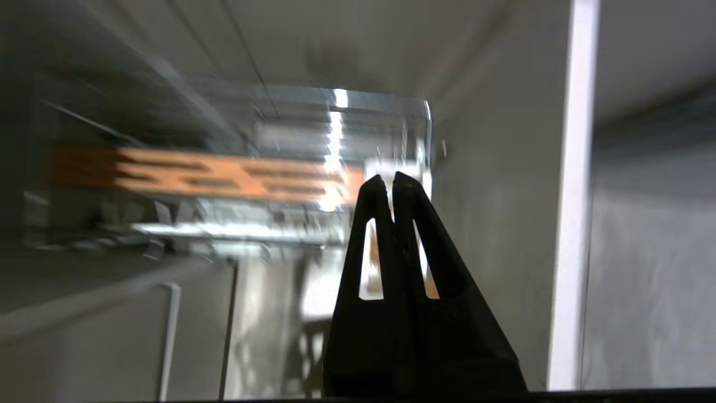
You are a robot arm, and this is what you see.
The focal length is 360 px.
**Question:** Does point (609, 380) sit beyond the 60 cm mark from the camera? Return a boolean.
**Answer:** true

